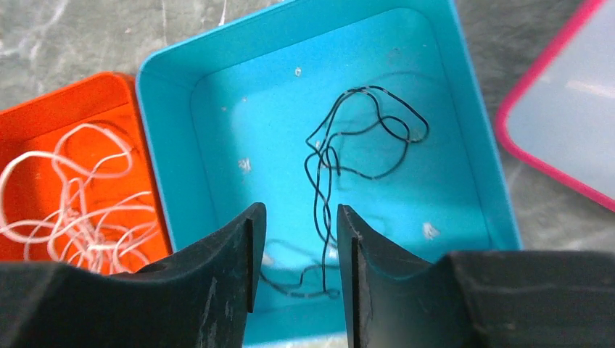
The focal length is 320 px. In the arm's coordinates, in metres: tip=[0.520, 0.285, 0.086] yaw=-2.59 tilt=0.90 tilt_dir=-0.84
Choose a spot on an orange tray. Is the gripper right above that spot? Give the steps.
Orange tray: pixel (96, 101)
Going straight down, the gripper lands at: (328, 200)
Offset right in the image ≈ -0.169 m
Offset up in the image ≈ 0.072 m
Image right, in the arm's axes = (cos(yaw), sin(yaw)) = (cos(-2.59), sin(-2.59)) = (-0.852, -0.524)
Image up, in the arm's axes = (-sin(yaw), cos(yaw)) = (0.524, -0.852)
Move = offset right * image right + offset up * image up = -0.169 * (-0.852, -0.524) + 0.072 * (0.524, -0.852) = (0.182, 0.027) m
Goal = tip + move = (0.520, 0.285) + (0.182, 0.027) = (0.702, 0.312) m
Distance to move = sqrt(0.182^2 + 0.027^2) = 0.184 m
Lined up (within 0.02 m)? 0.184 >= 0.02, so no
